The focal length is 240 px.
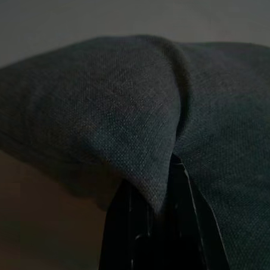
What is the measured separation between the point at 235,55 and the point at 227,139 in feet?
0.209

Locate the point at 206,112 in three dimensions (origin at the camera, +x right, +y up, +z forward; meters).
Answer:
(0.033, 0.010, 0.111)

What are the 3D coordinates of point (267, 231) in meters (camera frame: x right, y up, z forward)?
(0.053, -0.039, 0.096)

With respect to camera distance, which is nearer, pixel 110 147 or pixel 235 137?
pixel 110 147

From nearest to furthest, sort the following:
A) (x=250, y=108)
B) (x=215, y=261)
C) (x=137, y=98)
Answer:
(x=215, y=261)
(x=137, y=98)
(x=250, y=108)

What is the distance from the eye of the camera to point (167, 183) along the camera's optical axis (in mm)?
78

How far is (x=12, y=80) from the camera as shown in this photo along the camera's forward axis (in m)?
0.143

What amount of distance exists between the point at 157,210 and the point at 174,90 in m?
0.055

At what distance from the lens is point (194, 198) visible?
0.076 metres

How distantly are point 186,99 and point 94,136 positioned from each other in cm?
4.7

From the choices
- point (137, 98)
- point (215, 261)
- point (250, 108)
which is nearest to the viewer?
point (215, 261)

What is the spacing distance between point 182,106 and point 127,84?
1.12 inches

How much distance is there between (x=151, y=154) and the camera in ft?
0.259

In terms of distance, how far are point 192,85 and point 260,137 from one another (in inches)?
1.66

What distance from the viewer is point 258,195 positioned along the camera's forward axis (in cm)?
10.7

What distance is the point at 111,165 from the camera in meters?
0.080

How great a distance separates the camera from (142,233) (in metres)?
0.067

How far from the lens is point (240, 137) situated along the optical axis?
115 millimetres

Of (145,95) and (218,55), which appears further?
(218,55)

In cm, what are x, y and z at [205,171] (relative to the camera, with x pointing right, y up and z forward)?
(3.2, -1.6, 10.8)

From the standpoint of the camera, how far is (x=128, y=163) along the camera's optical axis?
0.252 feet

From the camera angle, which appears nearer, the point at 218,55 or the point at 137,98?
the point at 137,98
